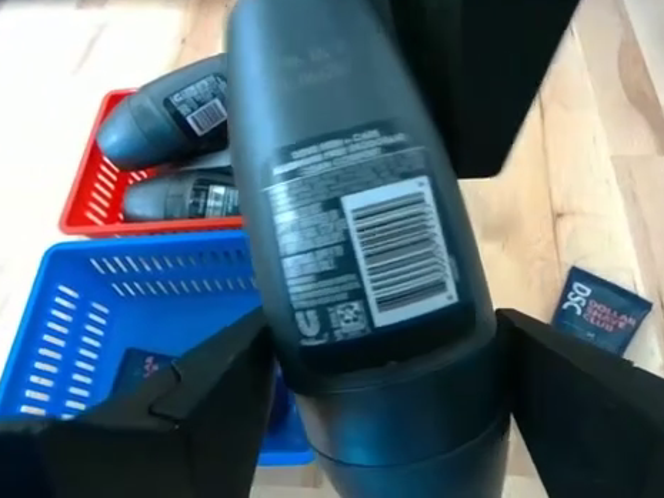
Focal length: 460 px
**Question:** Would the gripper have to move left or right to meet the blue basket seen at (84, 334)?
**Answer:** Left

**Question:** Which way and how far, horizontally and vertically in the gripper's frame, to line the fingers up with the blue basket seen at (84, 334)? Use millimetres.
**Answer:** Left 152 millimetres; down 75 millimetres

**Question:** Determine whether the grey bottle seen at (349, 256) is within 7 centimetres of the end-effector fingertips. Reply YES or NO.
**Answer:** YES

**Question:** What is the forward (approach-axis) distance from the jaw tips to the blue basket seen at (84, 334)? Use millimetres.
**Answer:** Approximately 121 millimetres

